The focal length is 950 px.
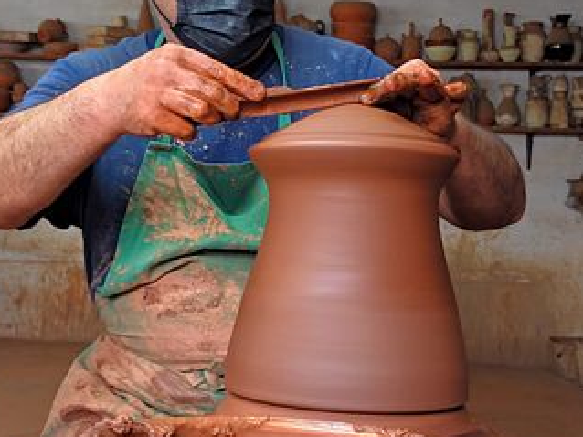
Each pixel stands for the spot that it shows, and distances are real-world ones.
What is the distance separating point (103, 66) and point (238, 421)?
132 cm

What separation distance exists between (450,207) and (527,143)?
6.11m

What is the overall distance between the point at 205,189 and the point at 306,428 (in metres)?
1.01

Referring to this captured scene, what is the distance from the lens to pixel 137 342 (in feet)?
6.45

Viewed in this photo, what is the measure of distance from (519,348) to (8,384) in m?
4.11

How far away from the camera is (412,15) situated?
8.02 m

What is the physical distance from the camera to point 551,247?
793cm

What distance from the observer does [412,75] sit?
1420mm

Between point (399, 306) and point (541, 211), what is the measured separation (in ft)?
22.7

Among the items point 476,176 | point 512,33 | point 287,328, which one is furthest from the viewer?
point 512,33

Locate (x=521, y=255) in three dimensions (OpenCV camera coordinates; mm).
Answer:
(1902, 301, 7957)

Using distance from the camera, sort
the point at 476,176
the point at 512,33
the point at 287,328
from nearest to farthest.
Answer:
1. the point at 287,328
2. the point at 476,176
3. the point at 512,33

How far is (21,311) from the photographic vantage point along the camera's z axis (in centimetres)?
821

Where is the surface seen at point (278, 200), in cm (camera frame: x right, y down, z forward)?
(-2, -3, 137)

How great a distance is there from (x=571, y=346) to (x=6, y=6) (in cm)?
549

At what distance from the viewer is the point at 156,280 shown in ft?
6.40

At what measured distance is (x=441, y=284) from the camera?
136 cm

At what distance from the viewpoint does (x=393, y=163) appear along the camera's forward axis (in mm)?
1298

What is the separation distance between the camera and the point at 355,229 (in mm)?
1299

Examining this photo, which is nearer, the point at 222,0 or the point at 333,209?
the point at 333,209

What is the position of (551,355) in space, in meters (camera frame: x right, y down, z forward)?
(2.12, 1.12, 7.87)

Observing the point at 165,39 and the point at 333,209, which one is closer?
the point at 333,209

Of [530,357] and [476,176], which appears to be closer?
[476,176]
